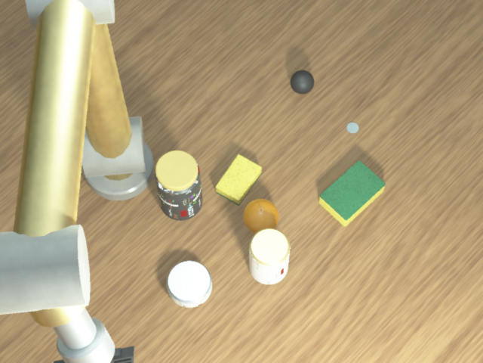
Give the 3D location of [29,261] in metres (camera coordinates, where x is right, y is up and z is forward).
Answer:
(-0.268, -0.100, 1.240)

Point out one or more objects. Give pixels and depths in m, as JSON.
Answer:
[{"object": "jar", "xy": [179, 185], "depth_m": 1.796}, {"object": "sponge", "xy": [352, 193], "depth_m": 1.915}]

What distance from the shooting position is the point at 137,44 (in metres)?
2.103

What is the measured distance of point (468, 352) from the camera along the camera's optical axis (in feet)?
5.957

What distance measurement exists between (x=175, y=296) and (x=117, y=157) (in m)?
0.280

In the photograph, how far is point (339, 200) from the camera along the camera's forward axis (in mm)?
1909

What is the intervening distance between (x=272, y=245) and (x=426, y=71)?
55.8cm

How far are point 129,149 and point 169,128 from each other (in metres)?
0.197

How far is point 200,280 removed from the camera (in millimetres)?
1841

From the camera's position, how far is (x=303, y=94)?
203.3 cm

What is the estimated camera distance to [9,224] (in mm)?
1929

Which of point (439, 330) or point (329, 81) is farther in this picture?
point (329, 81)

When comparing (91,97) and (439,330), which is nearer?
(91,97)

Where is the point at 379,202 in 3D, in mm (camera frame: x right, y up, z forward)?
(274, -41, 1945)

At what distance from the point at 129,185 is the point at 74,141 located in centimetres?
60.8

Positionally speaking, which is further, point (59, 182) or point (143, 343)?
point (143, 343)

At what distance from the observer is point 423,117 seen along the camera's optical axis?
6.644 ft

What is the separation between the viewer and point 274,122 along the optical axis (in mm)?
2022
